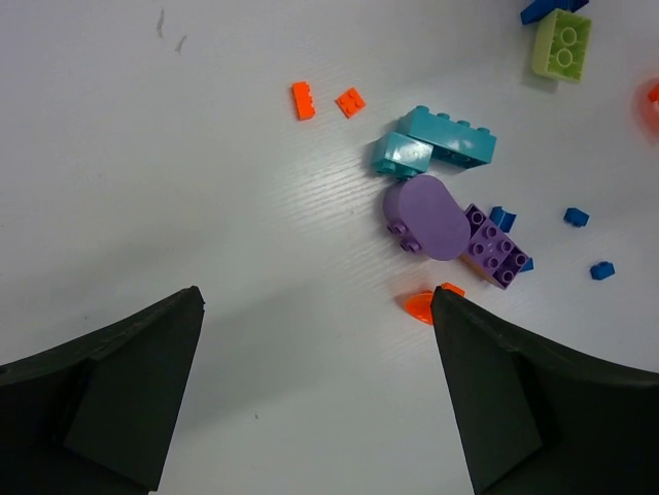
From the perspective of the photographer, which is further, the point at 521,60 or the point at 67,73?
the point at 521,60

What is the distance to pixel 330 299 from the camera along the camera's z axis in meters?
0.294

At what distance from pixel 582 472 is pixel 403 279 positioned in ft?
0.784

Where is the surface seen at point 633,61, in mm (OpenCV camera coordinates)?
(250, -155, 332)

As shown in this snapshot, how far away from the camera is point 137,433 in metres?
0.101

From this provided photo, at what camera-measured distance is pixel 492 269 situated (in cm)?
29.7

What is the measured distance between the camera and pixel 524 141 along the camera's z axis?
31.7cm

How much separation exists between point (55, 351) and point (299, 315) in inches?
8.09

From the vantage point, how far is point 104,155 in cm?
26.0

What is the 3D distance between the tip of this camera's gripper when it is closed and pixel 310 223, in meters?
0.144

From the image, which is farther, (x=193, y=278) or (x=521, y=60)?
(x=521, y=60)

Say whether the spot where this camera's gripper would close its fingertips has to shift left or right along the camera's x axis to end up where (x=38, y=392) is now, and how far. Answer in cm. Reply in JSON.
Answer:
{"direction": "left", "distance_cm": 4.3}

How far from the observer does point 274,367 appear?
0.288m

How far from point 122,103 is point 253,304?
158 millimetres

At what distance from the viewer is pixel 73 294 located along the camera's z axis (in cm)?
26.1

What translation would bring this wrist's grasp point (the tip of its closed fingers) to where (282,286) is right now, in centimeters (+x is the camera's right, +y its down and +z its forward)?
(-2.9, 0.9, 13.7)

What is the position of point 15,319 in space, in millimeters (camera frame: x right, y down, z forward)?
(-203, 45, 255)

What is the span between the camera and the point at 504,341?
9.2 cm

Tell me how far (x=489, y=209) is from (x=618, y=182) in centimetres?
12.2

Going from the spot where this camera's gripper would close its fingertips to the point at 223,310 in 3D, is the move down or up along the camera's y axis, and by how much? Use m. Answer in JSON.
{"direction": "down", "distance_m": 0.025}

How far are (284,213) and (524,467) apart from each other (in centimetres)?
22.7

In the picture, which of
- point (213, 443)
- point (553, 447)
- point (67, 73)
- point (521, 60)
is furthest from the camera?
point (521, 60)

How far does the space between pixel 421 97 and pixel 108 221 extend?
0.236 metres

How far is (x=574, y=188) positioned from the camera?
328 mm

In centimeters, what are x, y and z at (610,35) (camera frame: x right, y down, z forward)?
(22.6, -17.3, 32.7)

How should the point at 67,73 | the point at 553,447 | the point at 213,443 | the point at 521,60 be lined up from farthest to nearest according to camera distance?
the point at 521,60 > the point at 213,443 > the point at 67,73 > the point at 553,447

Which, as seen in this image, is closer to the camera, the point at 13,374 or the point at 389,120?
the point at 13,374
